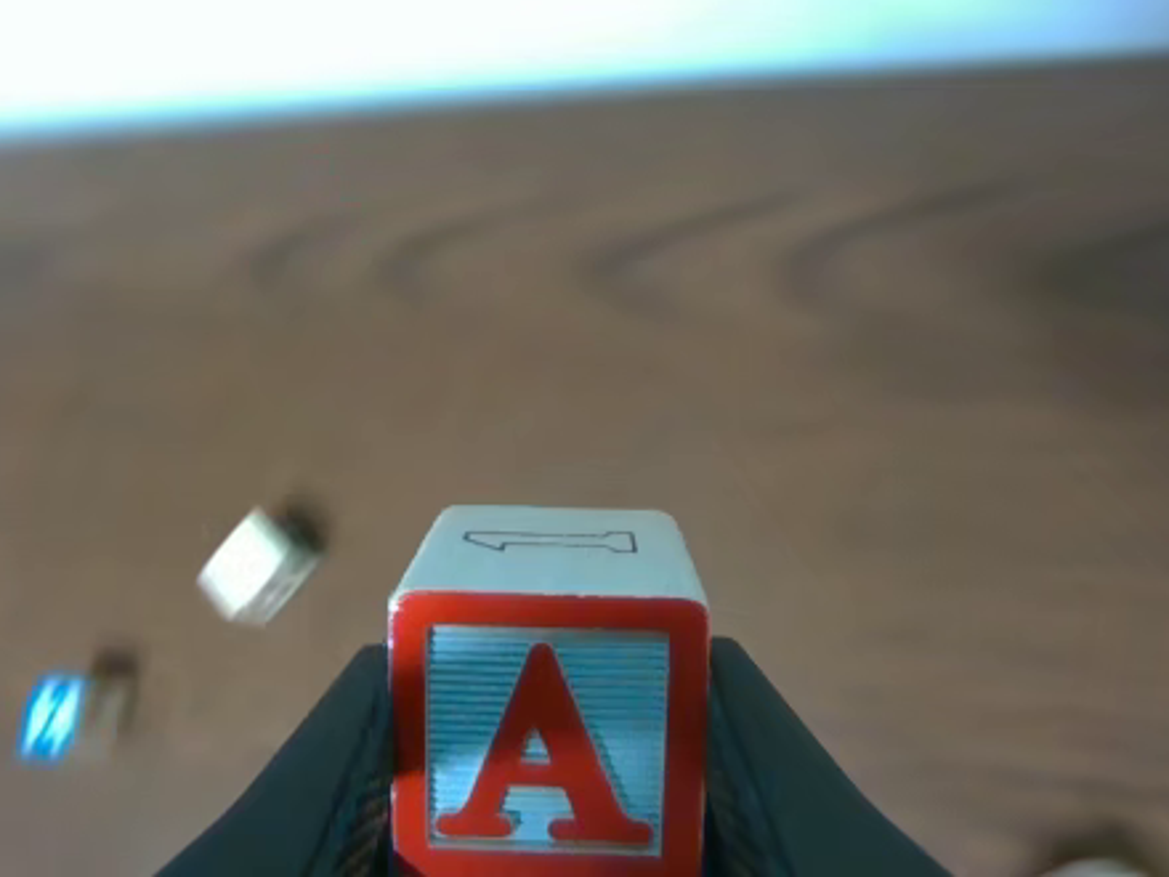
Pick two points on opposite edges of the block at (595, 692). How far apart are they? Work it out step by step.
Real span ≈ 2.9 cm
Opposite edges: (391, 692), (708, 692)
Span in pixels = 708 - 391 = 317 px
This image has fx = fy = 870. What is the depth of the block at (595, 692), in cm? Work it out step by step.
Depth = focal length × real span / span in pixels = 870 × 2.9 / 317 = 8.0 cm
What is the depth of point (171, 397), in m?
0.475
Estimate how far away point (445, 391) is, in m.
0.421
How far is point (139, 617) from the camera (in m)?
0.437
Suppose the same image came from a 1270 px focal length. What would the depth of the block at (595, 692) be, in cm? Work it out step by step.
Depth = focal length × real span / span in pixels = 1270 × 2.9 / 317 = 11.6 cm
